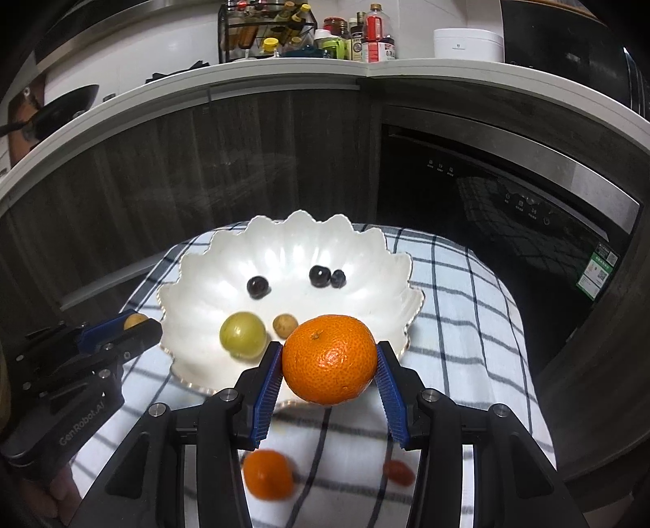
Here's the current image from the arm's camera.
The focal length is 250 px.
pixel (381, 256) distance from lens ... 30.3 centimetres
range pixel (357, 458) to the red fruit seen at (398, 472) ... 3.9 centimetres
lens-to-red fruit seen at (398, 472) distance ... 14.9 centimetres
